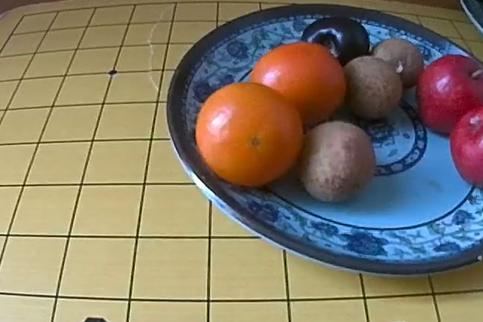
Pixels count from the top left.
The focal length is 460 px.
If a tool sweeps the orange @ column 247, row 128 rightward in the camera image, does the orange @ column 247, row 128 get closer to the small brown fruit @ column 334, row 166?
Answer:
yes
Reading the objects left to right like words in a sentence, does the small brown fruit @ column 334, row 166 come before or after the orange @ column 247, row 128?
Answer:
after
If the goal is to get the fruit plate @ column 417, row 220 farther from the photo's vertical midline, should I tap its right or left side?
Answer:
left
